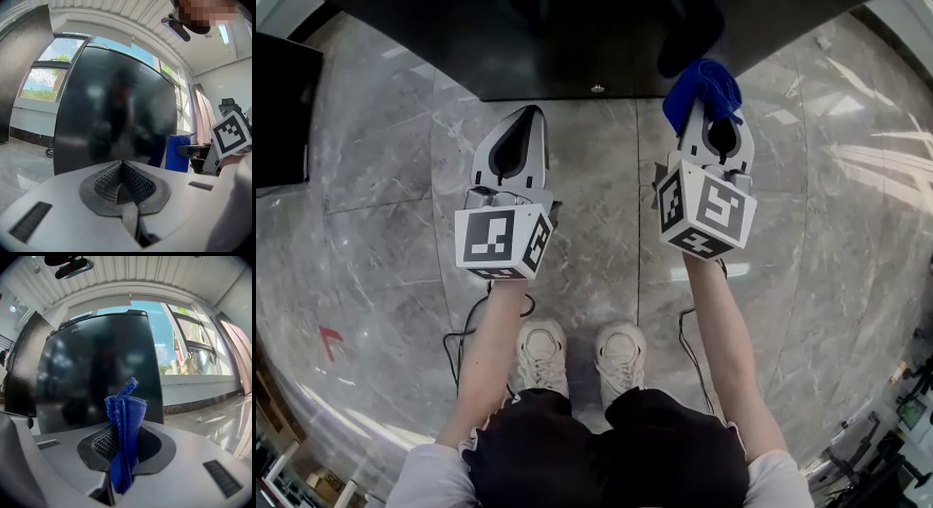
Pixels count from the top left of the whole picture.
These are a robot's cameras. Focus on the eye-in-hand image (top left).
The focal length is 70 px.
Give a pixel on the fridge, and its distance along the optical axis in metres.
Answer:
[112, 108], 0.171 metres

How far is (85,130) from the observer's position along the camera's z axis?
14.5cm

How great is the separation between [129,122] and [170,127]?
193 millimetres

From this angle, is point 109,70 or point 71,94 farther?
point 109,70

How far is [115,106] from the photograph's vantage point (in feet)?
0.568

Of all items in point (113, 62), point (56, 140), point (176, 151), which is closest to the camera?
point (56, 140)

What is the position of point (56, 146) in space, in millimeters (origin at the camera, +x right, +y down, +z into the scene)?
(-145, 43, 118)

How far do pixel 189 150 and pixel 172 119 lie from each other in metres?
0.155

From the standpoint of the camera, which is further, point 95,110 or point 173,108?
point 173,108

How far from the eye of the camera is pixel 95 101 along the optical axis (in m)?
0.154

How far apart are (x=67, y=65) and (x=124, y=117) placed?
1.322m

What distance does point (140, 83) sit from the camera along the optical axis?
0.205 m

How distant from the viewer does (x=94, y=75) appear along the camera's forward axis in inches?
5.93

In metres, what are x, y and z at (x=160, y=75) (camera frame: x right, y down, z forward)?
(0.143, -0.203, 0.253)

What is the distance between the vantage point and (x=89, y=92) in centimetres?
14.8

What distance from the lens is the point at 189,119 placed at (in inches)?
65.82

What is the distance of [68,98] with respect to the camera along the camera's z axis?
128 mm

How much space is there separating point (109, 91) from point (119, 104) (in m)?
0.040
